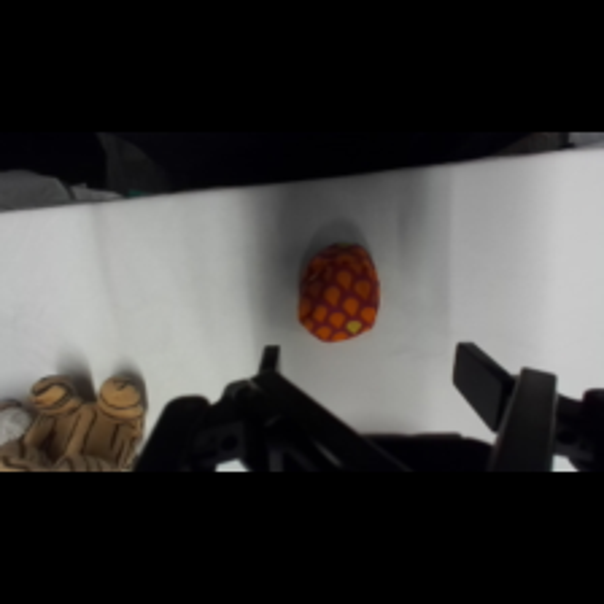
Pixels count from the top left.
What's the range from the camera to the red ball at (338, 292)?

The depth is 21.4 cm.

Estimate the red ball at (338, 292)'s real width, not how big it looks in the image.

5.2 cm wide.

